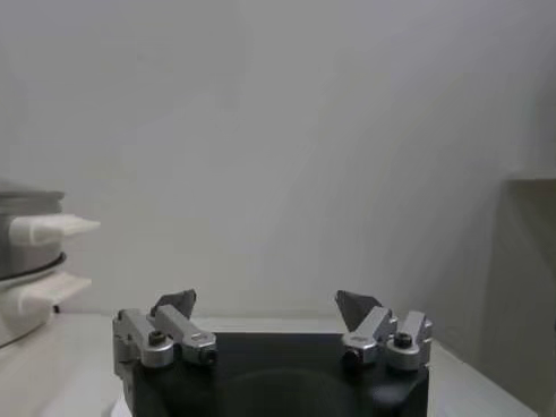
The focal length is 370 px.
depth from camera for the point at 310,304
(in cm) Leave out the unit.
70.5
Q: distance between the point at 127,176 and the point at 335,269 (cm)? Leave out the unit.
42.0
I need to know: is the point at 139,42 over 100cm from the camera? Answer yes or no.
No
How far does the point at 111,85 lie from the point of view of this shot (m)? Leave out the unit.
0.632
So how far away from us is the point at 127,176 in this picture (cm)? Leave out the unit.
64.6
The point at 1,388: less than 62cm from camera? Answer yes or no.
Yes
